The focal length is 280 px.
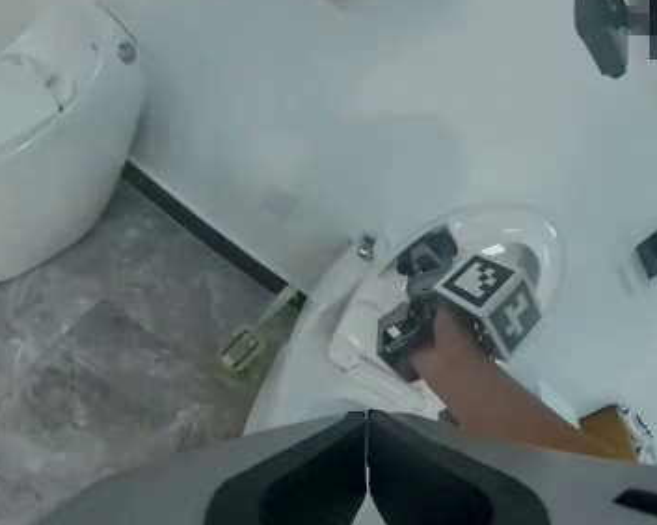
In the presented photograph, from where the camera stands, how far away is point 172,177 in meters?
0.912

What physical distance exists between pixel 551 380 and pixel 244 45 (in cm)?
160.4

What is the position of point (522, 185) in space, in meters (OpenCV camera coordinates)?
(0.495, -0.207, 0.618)

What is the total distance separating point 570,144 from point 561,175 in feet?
0.279

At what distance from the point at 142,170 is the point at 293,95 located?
652 mm

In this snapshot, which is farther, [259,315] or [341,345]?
[259,315]

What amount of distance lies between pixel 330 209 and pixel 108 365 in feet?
2.403

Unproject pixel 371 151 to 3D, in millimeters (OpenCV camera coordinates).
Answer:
(107, -287, 695)

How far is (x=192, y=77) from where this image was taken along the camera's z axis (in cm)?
71.0

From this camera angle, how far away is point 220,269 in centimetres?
99.1

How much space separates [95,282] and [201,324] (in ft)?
1.119

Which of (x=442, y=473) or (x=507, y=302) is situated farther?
(x=507, y=302)

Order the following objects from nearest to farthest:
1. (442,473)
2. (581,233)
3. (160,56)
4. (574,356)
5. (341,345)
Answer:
(442,473), (341,345), (581,233), (160,56), (574,356)

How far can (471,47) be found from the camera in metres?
0.498

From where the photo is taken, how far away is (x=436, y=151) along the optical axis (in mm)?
647

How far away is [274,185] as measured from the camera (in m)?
0.821

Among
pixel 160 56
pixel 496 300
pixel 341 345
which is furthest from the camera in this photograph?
pixel 160 56

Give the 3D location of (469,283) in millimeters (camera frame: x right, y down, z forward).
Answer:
(133, 20, 243)

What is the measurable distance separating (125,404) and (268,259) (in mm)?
611

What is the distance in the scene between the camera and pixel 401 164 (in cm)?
69.0

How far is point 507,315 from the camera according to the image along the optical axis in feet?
0.712

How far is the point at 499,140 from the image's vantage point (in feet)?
1.917

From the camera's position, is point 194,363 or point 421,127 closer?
point 421,127
